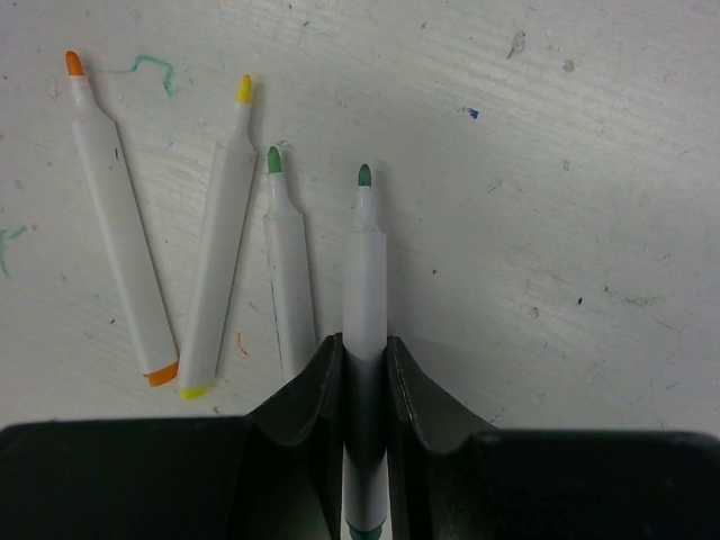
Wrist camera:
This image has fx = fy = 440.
1. How much distance separates the camera from pixel (428, 182), in inches? Return JSON.
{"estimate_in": 5.2}
2. camera distance: pixel (327, 512) less than pixel (342, 152)? Return JSON.
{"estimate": true}
3. Please report the distance between the lens and pixel (402, 27). Use inches. Return JSON.
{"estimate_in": 4.8}
4. What's the camera depth reading for pixel (78, 191), in inches? Return JSON.
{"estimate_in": 6.0}
5. what is distance of pixel (600, 300) to the camera
Use inches. Return JSON.
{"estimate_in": 5.4}
6. Say how far pixel (641, 142) is from pixel (342, 152). Use inches. Return JSON.
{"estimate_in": 3.3}
7. Looking at this photo, what's the depth of pixel (641, 142), in inches? Return JSON.
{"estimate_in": 4.8}
